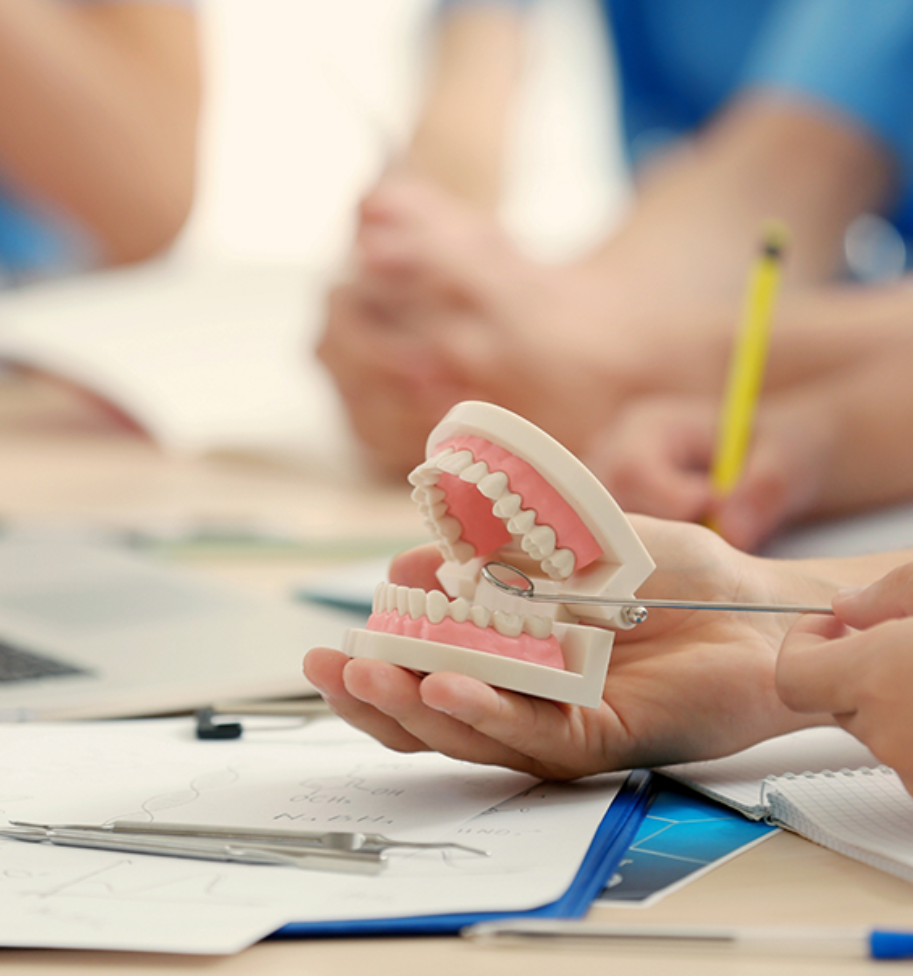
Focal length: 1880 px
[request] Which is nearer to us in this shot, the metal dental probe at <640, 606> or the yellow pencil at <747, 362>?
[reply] metal dental probe
